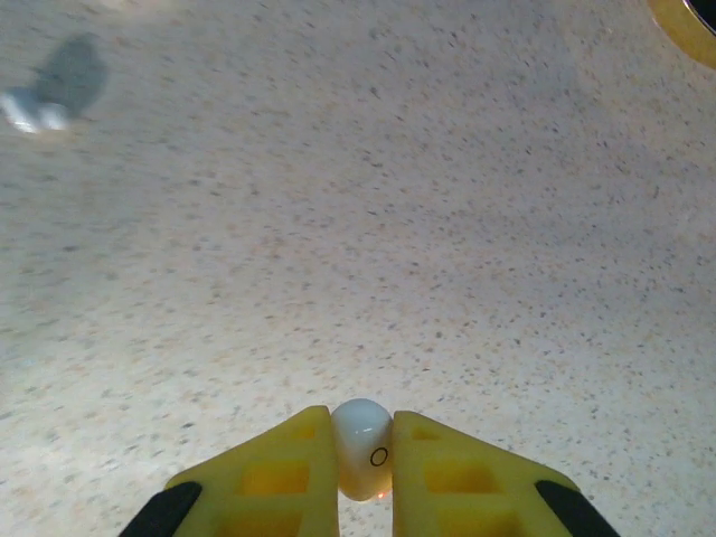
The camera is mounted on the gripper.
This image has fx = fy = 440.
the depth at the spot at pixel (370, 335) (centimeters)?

25.0 cm.

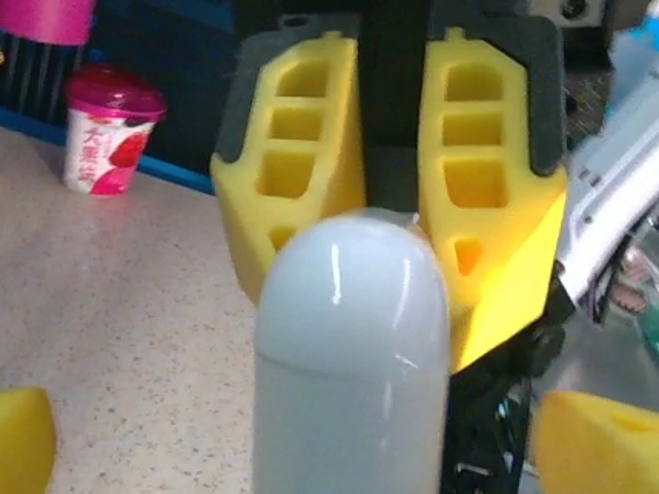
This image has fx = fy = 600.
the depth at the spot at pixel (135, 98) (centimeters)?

53.8 cm.

